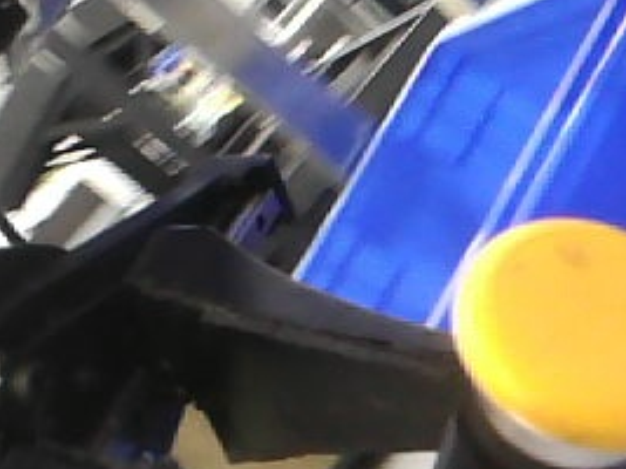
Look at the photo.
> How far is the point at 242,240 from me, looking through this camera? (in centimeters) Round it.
24cm
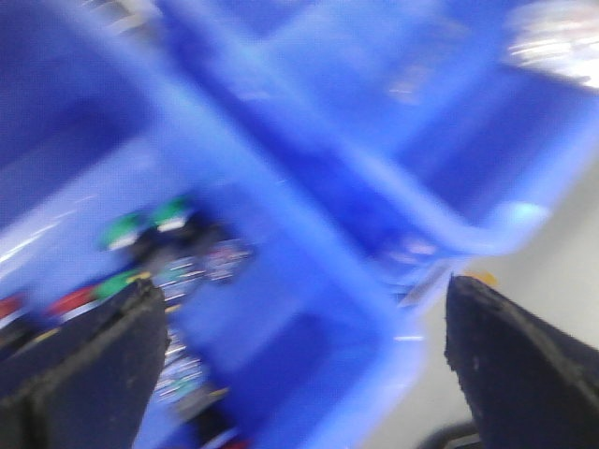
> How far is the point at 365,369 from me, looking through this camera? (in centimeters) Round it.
24cm
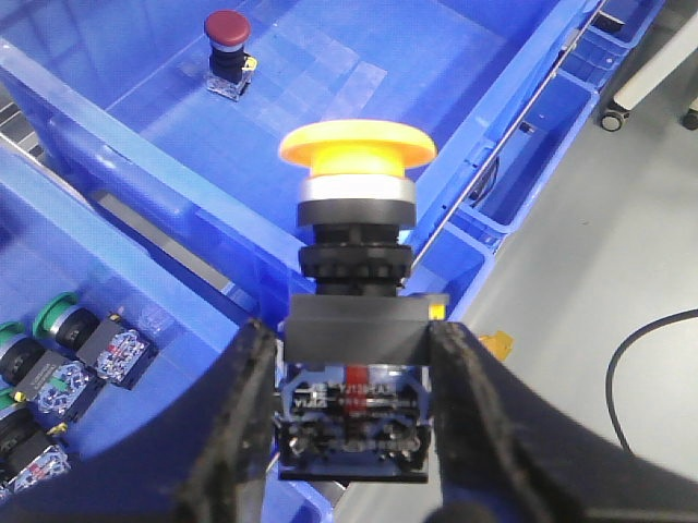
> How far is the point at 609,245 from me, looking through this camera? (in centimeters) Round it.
146cm
